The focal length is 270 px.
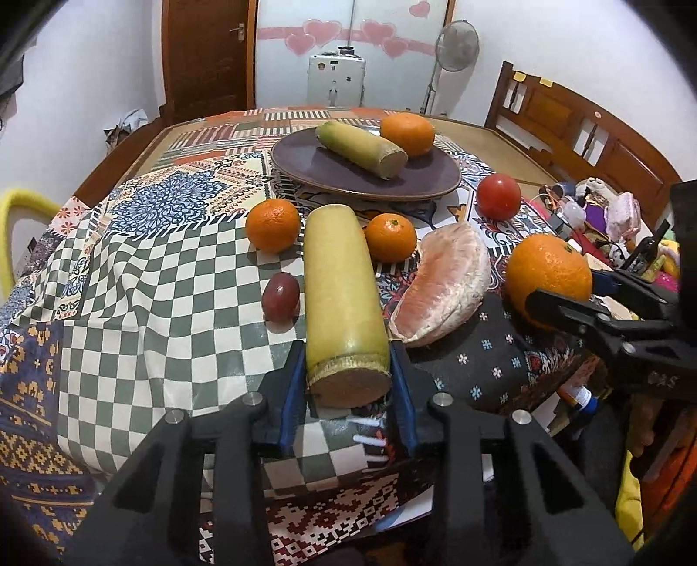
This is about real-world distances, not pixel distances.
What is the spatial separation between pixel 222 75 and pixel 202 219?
265.1 centimetres

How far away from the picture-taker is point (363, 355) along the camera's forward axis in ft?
0.322

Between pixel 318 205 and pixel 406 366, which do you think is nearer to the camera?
pixel 406 366

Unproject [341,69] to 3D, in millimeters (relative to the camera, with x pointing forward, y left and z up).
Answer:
(1313, 54, 1345)

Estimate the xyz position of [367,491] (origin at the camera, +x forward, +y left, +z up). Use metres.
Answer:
(0.161, -0.014, -0.165)

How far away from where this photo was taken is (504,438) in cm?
6.1

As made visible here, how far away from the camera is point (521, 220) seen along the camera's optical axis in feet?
0.824

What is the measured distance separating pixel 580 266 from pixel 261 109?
1.352 m

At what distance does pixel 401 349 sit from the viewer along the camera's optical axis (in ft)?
0.352

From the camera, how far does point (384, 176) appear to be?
0.234 meters

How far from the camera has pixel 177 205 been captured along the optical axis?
0.697 feet

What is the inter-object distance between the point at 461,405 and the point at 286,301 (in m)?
0.096

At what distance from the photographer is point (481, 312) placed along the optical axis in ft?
0.511

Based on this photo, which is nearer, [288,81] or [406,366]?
[406,366]

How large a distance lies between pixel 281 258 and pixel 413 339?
0.100 meters

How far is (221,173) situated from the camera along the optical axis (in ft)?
0.843

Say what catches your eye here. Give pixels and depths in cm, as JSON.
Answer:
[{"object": "small dark-red grape-like fruit", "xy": [281, 296], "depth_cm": 13.3}, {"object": "red tomato", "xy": [499, 196], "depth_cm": 21.4}, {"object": "long pale-yellow cylindrical stalk", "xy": [340, 301], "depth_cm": 11.3}, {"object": "peeled pink pomelo segment", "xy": [444, 285], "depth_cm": 13.2}, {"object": "patchwork-cloth desk", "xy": [144, 279], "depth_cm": 14.6}, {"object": "round dark-purple plate", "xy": [314, 168], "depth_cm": 24.3}]

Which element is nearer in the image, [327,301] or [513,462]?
[513,462]
